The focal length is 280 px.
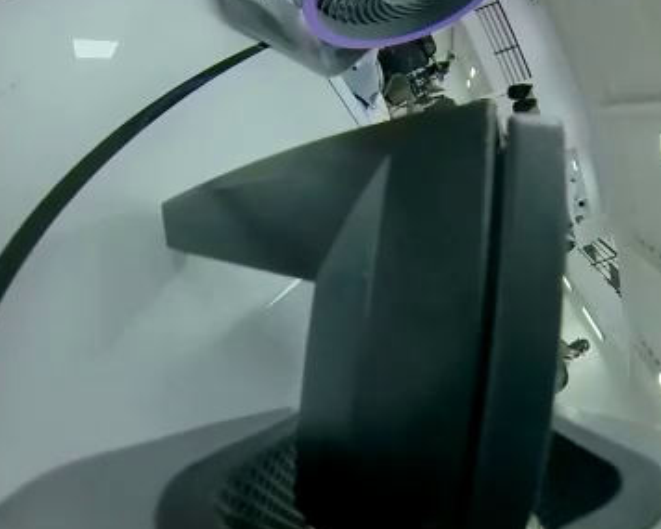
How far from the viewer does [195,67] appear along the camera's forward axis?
0.129 m

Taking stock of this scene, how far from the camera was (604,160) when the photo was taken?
221.2cm

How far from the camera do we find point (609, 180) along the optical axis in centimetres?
226.1

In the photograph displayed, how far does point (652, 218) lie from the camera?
1.826m

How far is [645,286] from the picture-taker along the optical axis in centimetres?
223.8

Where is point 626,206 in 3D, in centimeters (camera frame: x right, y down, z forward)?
(364.3, -80.6, 224.5)

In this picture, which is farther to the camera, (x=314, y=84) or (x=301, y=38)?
(x=314, y=84)

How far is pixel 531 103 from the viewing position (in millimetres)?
2023

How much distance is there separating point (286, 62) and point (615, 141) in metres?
3.986

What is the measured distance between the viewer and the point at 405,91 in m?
2.626

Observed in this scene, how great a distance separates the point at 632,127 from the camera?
1.678 m

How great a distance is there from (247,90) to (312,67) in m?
0.112

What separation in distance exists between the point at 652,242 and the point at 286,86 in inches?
165.44

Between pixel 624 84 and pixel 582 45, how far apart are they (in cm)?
73.4

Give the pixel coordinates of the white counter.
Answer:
(51,167)

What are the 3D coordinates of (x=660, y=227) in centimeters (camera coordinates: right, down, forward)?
(355.1, -47.4, 172.5)
